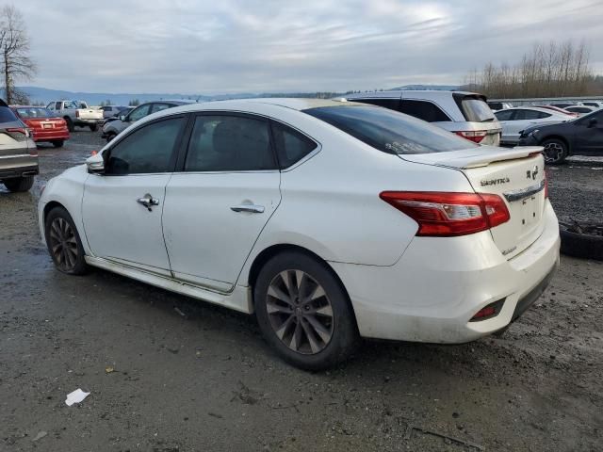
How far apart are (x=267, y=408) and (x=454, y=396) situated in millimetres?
1055

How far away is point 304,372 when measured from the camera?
3189mm

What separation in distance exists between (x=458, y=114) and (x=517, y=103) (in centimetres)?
3624

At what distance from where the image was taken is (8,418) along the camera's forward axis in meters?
2.76

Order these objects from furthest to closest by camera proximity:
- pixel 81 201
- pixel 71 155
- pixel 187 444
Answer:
pixel 71 155, pixel 81 201, pixel 187 444

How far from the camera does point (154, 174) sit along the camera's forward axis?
13.0 ft

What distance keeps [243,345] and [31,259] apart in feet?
10.8

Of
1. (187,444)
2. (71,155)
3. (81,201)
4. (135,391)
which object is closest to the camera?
(187,444)

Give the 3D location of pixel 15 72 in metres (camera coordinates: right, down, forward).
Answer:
(-26.88, -14.48, 48.53)

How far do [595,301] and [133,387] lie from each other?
3.63 metres

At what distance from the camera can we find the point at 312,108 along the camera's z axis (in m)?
3.47

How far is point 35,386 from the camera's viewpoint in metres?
3.07

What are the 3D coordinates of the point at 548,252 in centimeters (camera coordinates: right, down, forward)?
(151, 16, 315)

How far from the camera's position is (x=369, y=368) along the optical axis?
3.24 m

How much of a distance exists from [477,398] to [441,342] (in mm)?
510

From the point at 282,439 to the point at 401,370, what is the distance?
0.98m

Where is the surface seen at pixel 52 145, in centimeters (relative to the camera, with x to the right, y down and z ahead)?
(-1067, -345, 2211)

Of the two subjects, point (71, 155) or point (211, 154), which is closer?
point (211, 154)

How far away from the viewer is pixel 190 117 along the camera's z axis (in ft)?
12.7

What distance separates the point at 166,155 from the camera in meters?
3.94

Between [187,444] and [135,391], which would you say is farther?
[135,391]

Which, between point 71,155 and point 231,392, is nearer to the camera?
point 231,392

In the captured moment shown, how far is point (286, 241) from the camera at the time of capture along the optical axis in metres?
3.01
